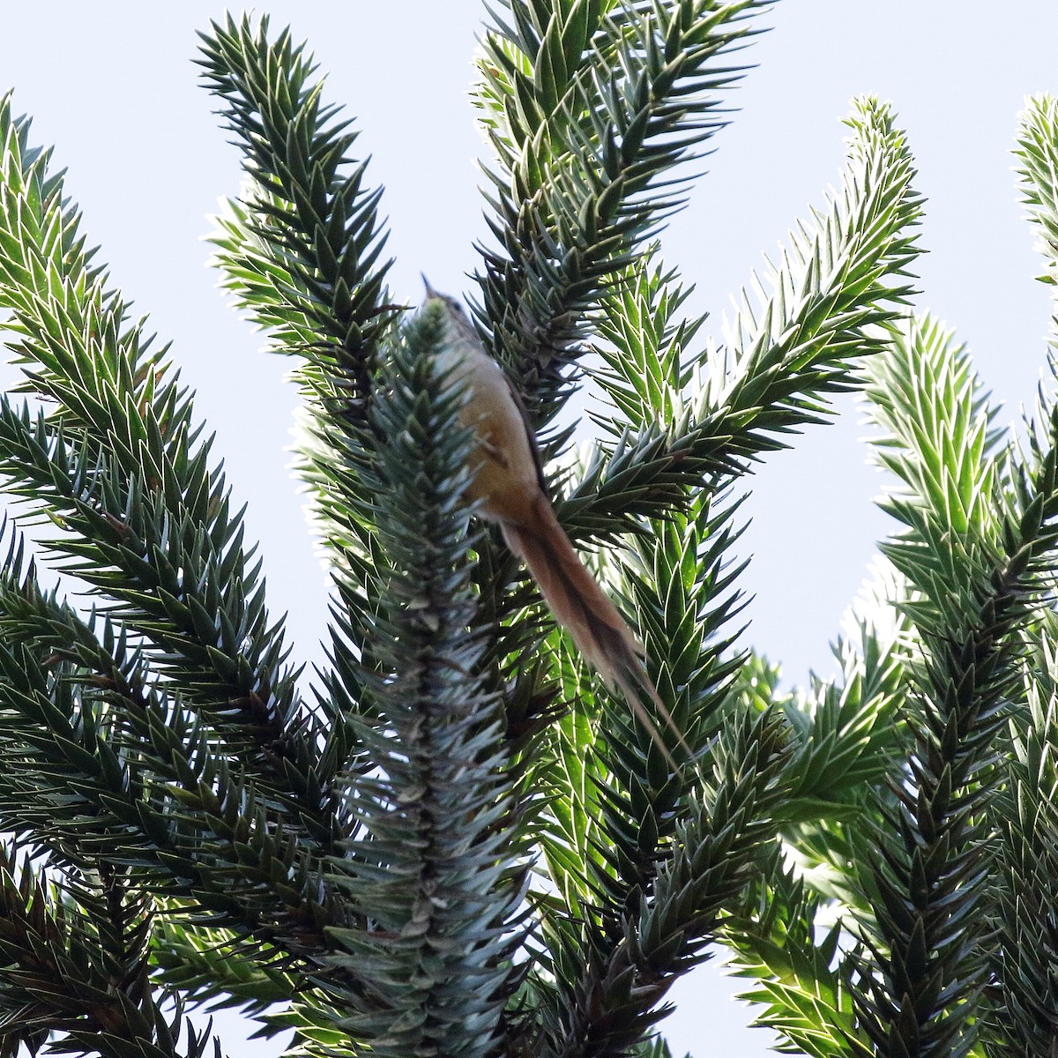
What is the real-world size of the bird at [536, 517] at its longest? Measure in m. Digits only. 0.185
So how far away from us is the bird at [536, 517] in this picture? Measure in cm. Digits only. 61.2
